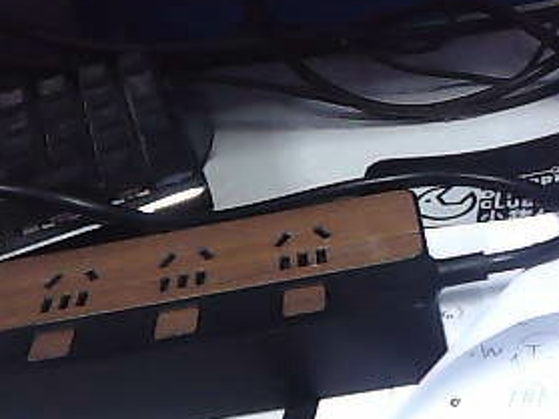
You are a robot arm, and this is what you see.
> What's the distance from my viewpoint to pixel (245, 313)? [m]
0.291 m.
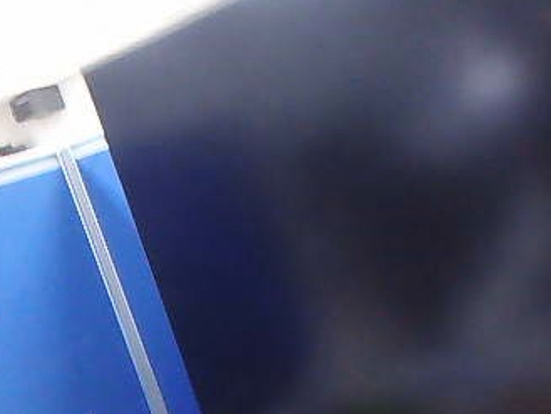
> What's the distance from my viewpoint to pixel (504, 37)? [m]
0.418 m.
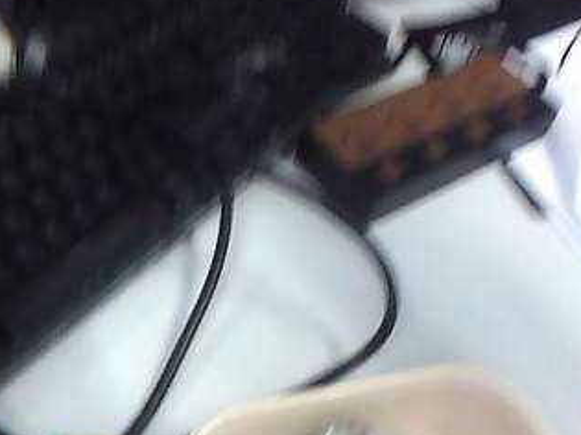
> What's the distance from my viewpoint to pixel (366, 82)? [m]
0.582 m.
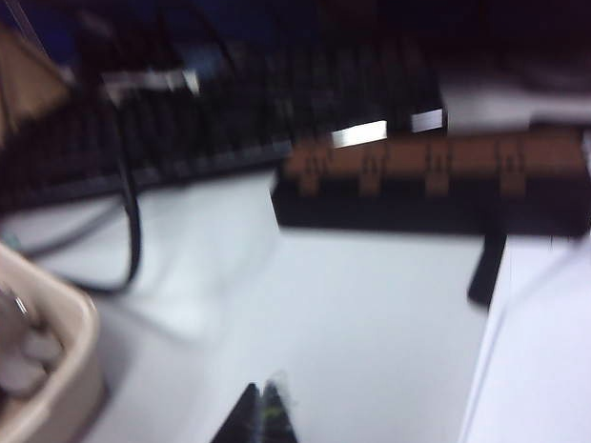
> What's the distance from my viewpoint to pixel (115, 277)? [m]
0.314 m.
